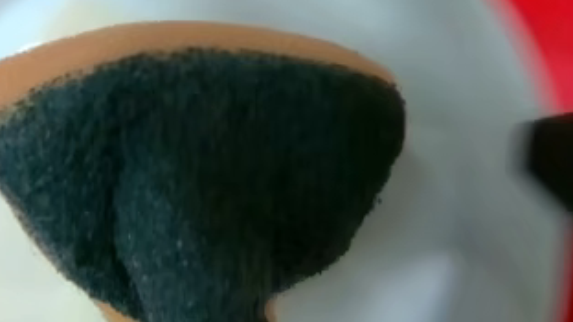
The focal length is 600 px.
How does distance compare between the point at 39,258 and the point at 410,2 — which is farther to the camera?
the point at 410,2

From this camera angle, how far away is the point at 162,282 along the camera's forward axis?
0.250ft

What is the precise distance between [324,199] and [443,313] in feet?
0.38

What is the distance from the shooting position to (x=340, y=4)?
16.4cm

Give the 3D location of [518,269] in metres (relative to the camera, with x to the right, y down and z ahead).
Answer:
(0.067, 0.032, 0.185)

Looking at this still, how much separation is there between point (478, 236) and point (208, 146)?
0.421 feet

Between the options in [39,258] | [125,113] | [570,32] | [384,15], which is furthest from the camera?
[570,32]

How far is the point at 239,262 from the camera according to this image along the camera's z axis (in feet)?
0.26

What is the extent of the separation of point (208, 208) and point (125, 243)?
0.039 ft

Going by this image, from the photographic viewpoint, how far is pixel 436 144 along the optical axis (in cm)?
17.7

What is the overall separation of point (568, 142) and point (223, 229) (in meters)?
0.11

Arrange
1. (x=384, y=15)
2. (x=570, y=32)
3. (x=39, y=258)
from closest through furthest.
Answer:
(x=39, y=258) → (x=384, y=15) → (x=570, y=32)

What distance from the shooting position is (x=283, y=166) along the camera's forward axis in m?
0.08

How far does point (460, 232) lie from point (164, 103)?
129 mm

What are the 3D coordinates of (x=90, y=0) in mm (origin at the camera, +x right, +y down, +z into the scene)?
(-49, -40, 142)

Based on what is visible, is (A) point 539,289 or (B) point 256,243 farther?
(A) point 539,289

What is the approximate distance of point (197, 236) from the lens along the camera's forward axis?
0.251 ft

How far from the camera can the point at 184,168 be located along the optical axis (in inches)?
2.98

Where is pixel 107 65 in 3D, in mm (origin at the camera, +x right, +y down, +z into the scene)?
(-23, -12, 73)

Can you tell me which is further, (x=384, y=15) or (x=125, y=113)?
(x=384, y=15)

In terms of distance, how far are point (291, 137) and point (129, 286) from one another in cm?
3.0

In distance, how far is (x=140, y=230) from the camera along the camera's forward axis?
7.6 cm

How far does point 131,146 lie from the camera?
0.246 ft
